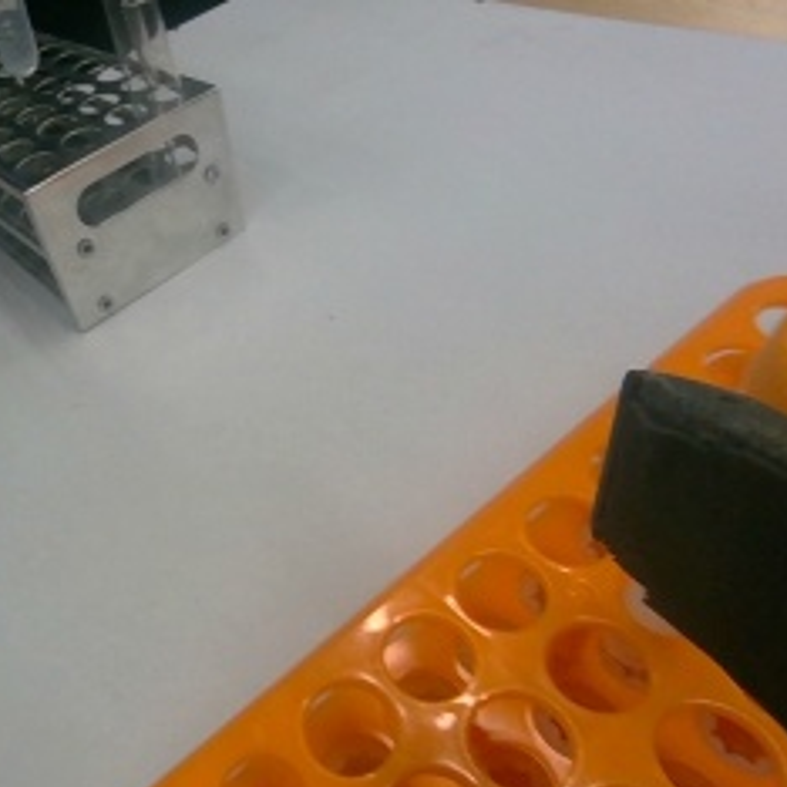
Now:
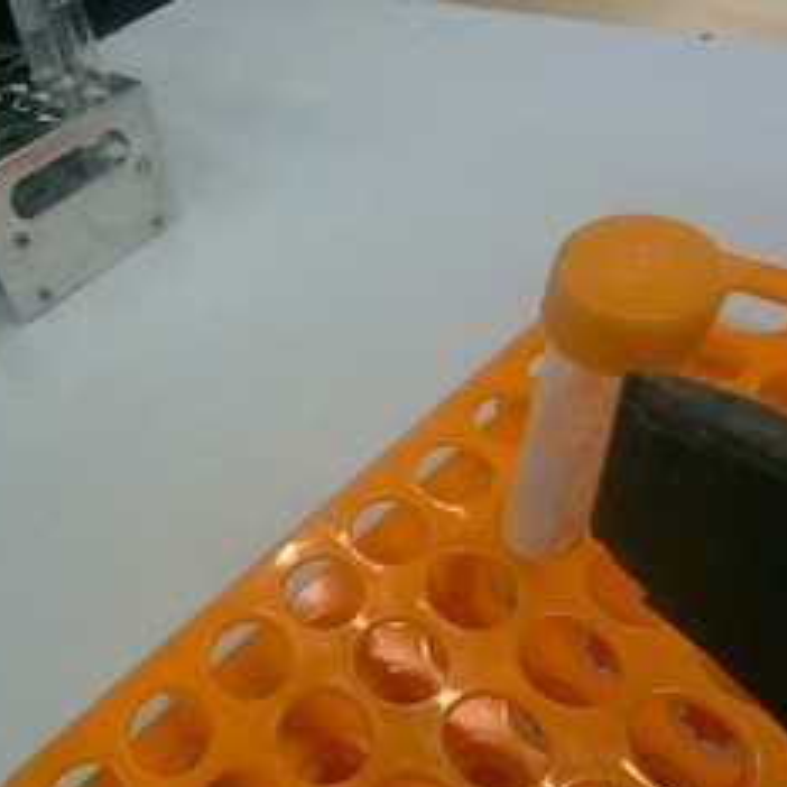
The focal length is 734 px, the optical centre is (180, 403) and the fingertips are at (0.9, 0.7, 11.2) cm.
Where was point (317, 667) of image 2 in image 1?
[425, 743]
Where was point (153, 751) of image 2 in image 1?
out of view
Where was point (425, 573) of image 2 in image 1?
[543, 645]
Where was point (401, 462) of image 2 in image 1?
[510, 515]
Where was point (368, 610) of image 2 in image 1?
[480, 682]
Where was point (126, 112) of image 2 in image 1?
[197, 117]
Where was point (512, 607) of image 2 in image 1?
[646, 692]
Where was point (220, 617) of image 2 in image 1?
[318, 677]
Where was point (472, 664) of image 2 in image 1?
[603, 754]
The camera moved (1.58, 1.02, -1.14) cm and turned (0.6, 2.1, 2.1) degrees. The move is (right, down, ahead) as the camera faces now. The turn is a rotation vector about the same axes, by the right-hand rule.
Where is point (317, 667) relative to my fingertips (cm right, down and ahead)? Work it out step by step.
Match in image 1: (425, 743)
Lens distortion: small
With the camera's turn undone = (425, 743) rotated by (-0.6, -2.1, -2.1) degrees = (409, 740)
Disparity in x = 409 − 317 = 92 px
Pixels from centre = 409 − 180 = 229 px
Depth = (focal length × move right − pixels from centre × move ahead) / disparity = (734 × 1.58 − 229 × (-1.14)) / 92 = (1159.72 − (-261.06)) / 92 = 1420.78 / 92 = 15.4 cm
Right of the camera = (x − centre x) × depth / focal length = (317 − 180) × 15.4 / 734 = 2.9 cm
Down from the camera = (y − centre y) × depth / focal length = (667 − 403) × 15.4 / 734 = 5.5 cm
From the fingertips = (right, down, depth) − fingertips = (2.9, 5.5, 15.4) − (0.9, 0.7, 11.2) = (2.0, 4.8, 4.2) cm
Between the fingers? no
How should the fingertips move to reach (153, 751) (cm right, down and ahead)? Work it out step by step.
Match in image 1: out of view, so can't triangulate
Depth by eye ≈ 16.0 cm
Right of the camera = (x − centre x) × depth / focal length = (153 − 180) × 16.0 / 734 = -0.6 cm
Down from the camera = (y − centre y) × depth / focal length = (751 − 403) × 16.0 / 734 = 7.6 cm
From the fingertips = (right, down, depth) − fingertips = (-0.6, 7.6, 16.0) − (0.9, 0.7, 11.2) = (-1.5, 6.9, 4.8) cm
Between the fingers? no
